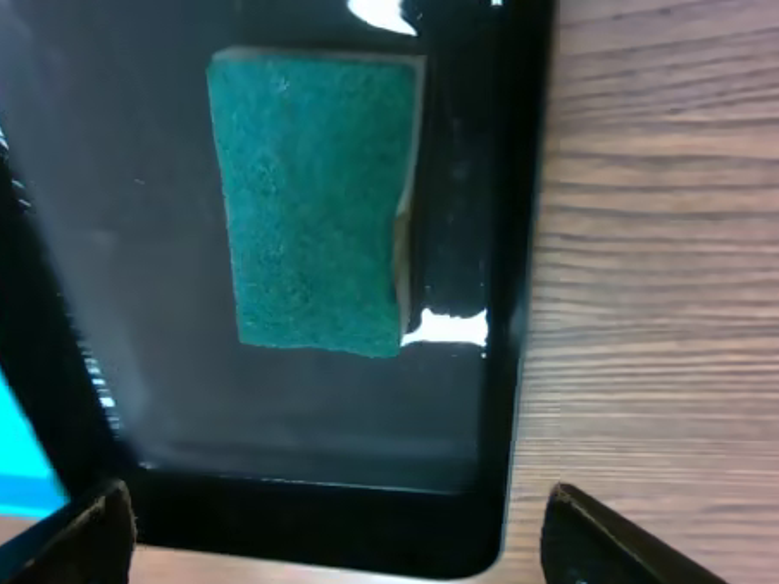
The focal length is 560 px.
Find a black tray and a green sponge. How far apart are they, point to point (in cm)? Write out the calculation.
Black tray: at (317, 457), depth ~ 26.0 cm
Green sponge: at (314, 112), depth ~ 14.6 cm
Offset across the image ~ 12.1 cm
Depth offset = 26.0 - 14.6 = 11.4 cm
Straight-line distance = sqrt(offset across the image**2 + depth offset**2) = sqrt(12.1**2 + 11.4**2) = 16.6 cm
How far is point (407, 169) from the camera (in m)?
0.15
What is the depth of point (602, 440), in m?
0.22
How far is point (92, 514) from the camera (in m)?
0.08
